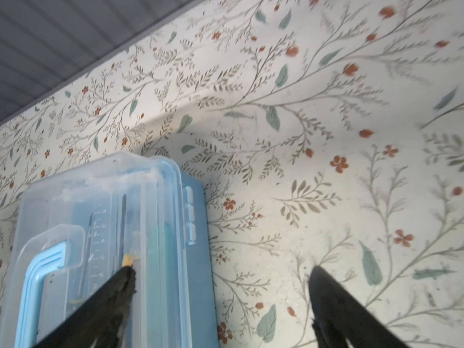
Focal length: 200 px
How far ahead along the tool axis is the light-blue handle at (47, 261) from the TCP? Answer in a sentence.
The forward offset of the light-blue handle at (47, 261) from the gripper's fingertips along the approach axis is 2.1 inches.

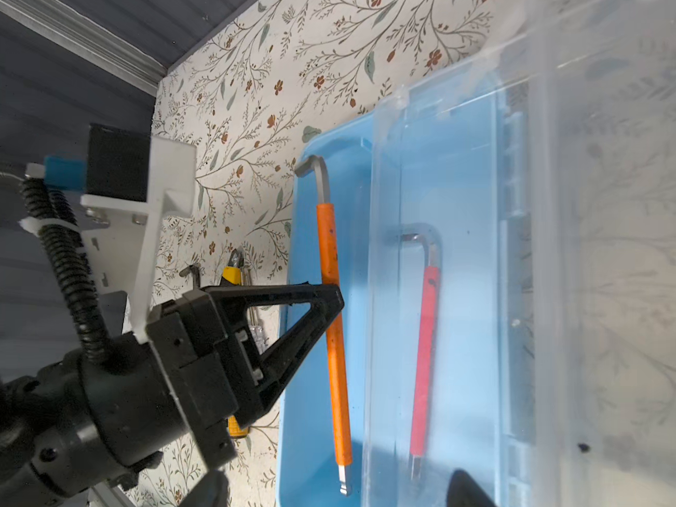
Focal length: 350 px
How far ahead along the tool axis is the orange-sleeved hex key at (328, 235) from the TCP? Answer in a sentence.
The forward offset of the orange-sleeved hex key at (328, 235) from the gripper's fingertips along the approach axis is 5.7 inches.

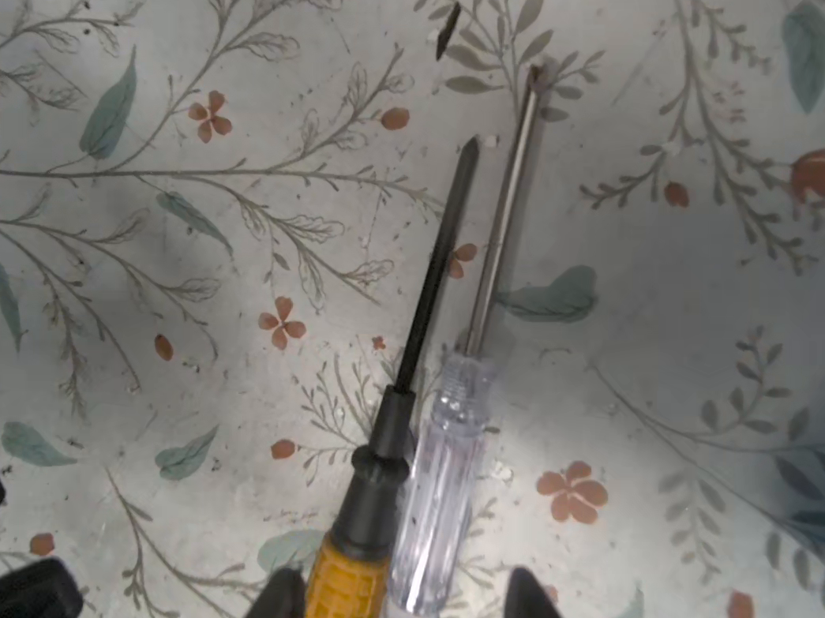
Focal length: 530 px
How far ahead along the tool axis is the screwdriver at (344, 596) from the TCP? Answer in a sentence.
The forward offset of the screwdriver at (344, 596) from the gripper's fingertips along the approach axis is 1.2 inches.

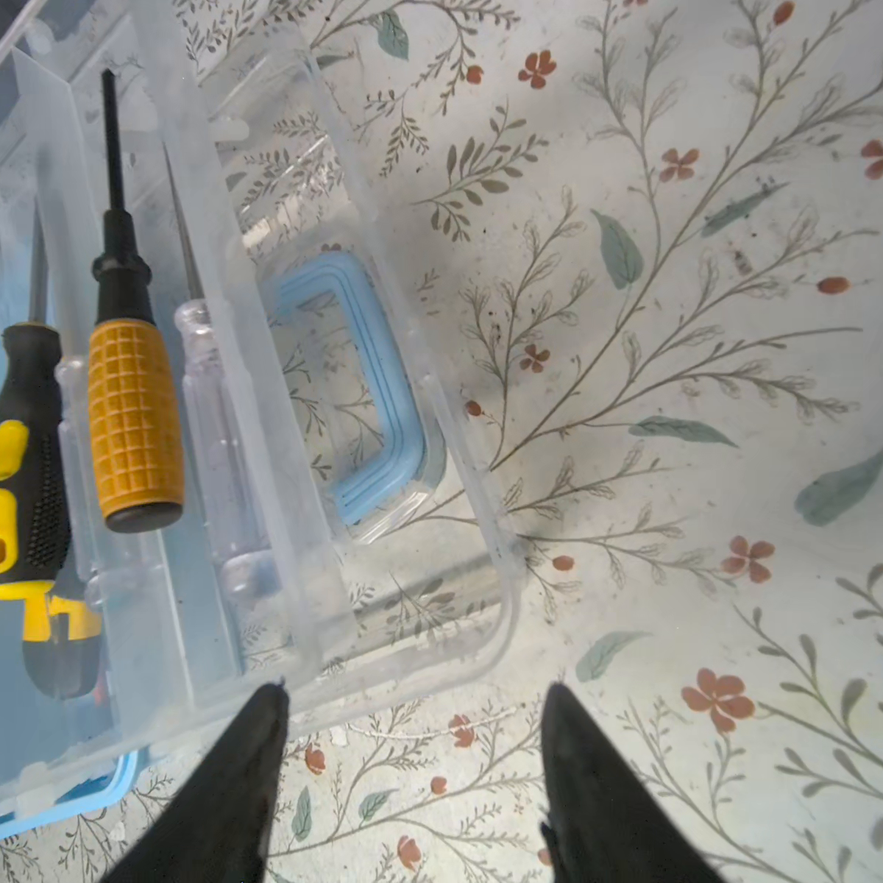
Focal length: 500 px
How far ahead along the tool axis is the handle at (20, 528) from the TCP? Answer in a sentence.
The forward offset of the handle at (20, 528) from the gripper's fingertips along the approach axis is 2.7 inches.

